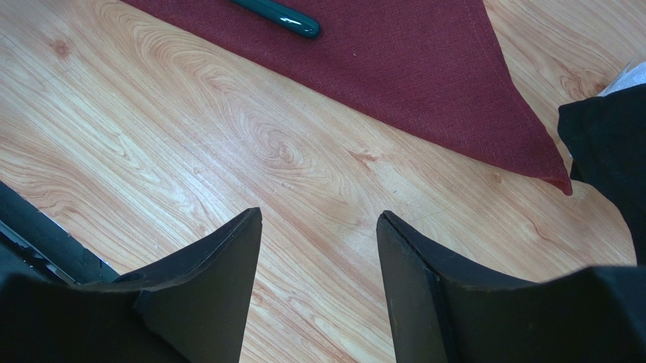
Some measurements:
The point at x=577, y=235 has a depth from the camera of 26.9 cm.
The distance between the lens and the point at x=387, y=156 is 26.7 cm.
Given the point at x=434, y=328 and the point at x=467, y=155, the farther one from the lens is the point at x=467, y=155.
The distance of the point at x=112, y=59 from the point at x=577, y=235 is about 41.1 cm.
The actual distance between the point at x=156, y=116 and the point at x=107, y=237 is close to 10.9 cm.
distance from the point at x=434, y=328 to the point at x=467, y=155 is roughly 20.4 cm
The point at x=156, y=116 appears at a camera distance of 26.5 cm.
